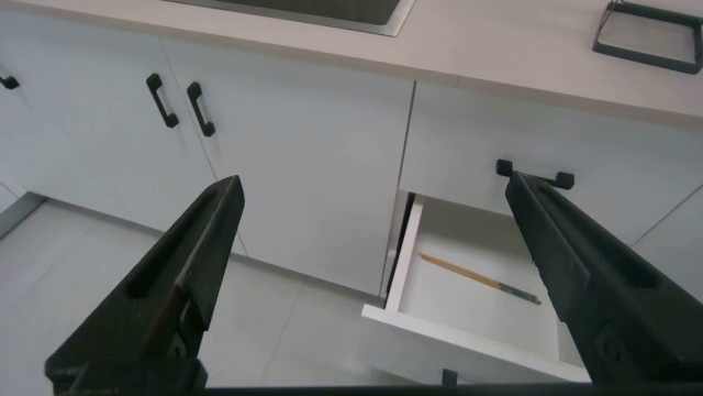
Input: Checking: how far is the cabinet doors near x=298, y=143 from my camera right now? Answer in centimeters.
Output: 60.8
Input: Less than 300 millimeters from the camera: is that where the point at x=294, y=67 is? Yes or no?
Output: no
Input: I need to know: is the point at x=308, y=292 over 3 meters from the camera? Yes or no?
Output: no
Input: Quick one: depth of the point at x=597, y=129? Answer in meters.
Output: 0.430
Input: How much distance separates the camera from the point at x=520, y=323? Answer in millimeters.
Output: 646
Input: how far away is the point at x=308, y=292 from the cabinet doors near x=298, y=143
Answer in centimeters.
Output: 57.6
